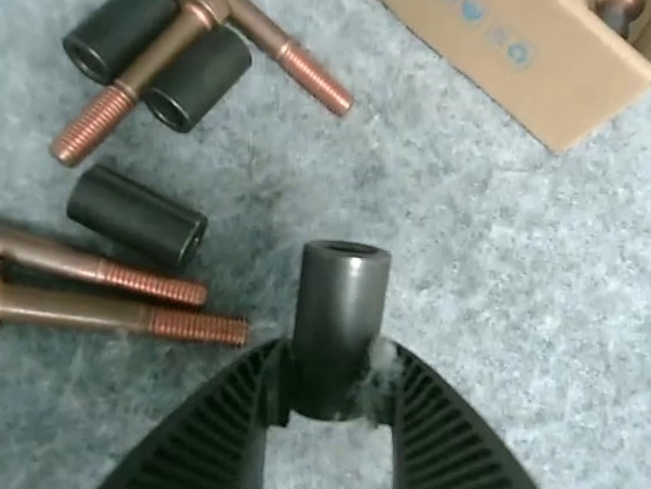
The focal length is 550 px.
**Question:** Verify: the surface at (220, 317) has smaller depth from the camera than the sleeve @ (342, 306). (yes/no)
**Answer:** No

**Question:** Taking depth into account, what's the distance between the sleeve @ (342, 306) and the surface at (392, 28)?
**Answer:** 13.9 cm

**Question:** What's the distance to the surface at (511, 124) from the camera position?
**Answer:** 20.8 cm

**Question:** Depth estimate for the surface at (594, 460), please.
**Answer:** 16.8 cm

**Question:** Where along the depth axis is the surface at (585, 20), counting from the camera?
**Answer:** 16.8 cm

**Question:** How far does the surface at (511, 124) sit from the surface at (585, 20)?
**Answer:** 4.7 cm

